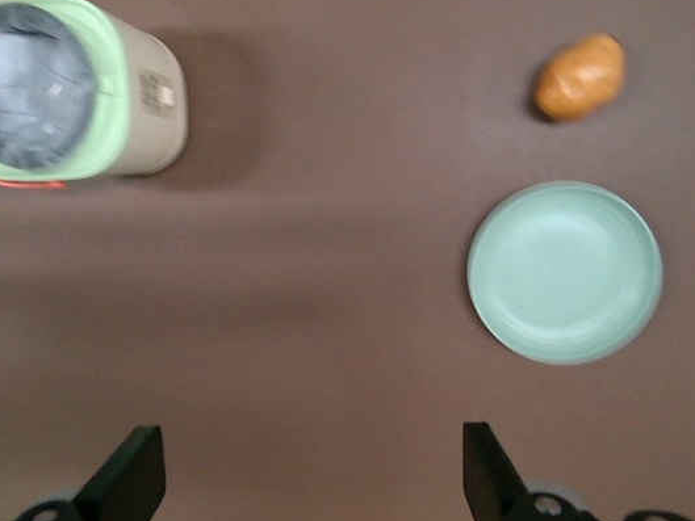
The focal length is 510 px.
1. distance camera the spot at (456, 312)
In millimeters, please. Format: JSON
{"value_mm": 595}
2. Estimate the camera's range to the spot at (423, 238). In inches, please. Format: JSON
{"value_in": 23.0}
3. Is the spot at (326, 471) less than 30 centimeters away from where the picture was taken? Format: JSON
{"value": false}
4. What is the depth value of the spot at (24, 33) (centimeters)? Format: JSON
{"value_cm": 41.7}
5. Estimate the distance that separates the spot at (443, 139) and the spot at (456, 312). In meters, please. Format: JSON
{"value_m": 0.201}
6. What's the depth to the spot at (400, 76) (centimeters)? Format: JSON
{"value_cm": 55.6}
